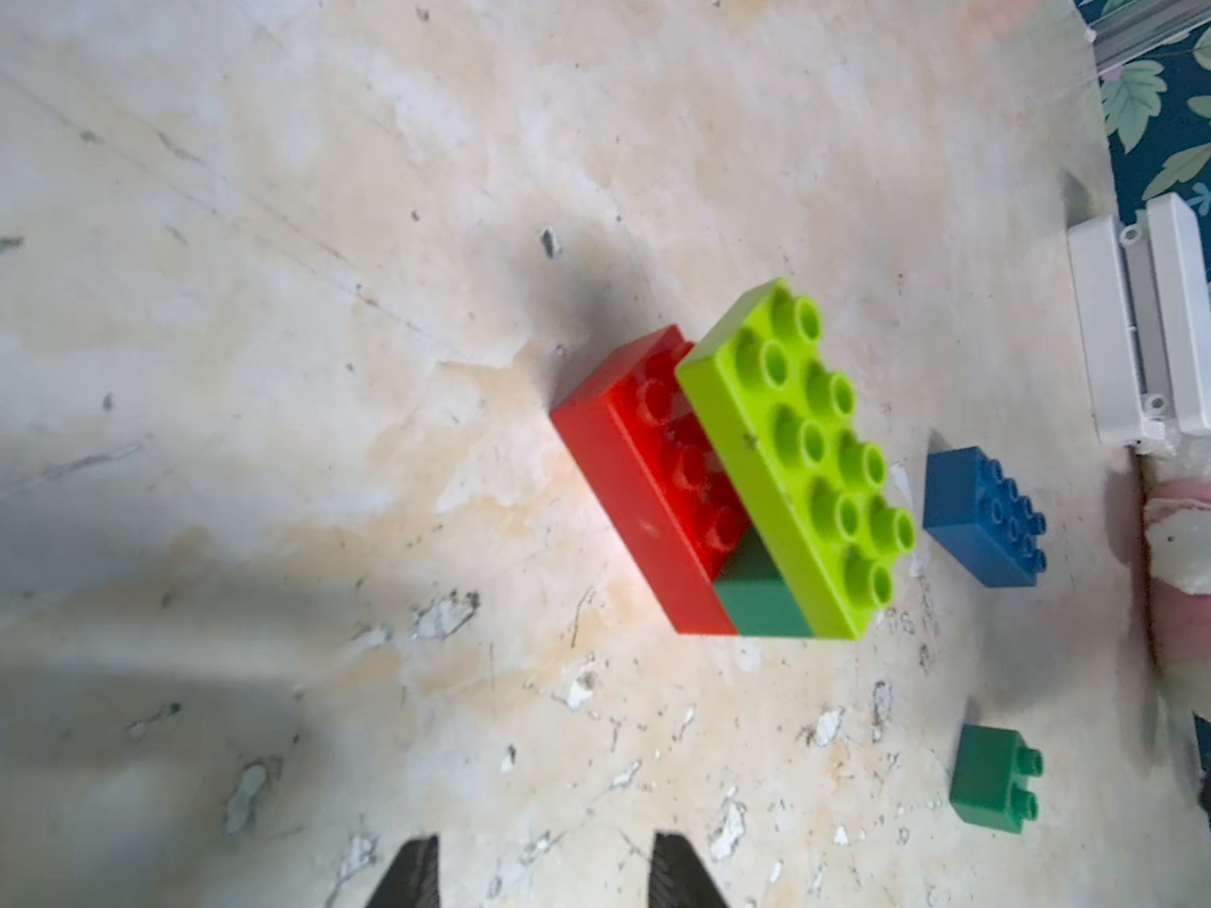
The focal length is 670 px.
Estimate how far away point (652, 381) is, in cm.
14.4
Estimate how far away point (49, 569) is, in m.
0.10
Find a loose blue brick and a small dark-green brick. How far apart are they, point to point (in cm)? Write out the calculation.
Loose blue brick: pixel (984, 517), depth ~ 25.5 cm
Small dark-green brick: pixel (993, 790), depth ~ 24.5 cm
Gap in the image plane ~ 9.3 cm
Depth gap = 25.5 - 24.5 = 1.0 cm
Straight-line distance = sqrt(gap in the image plane**2 + depth gap**2) = sqrt(9.3**2 + 1.0**2) = 9.4 cm
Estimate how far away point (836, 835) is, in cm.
20.4
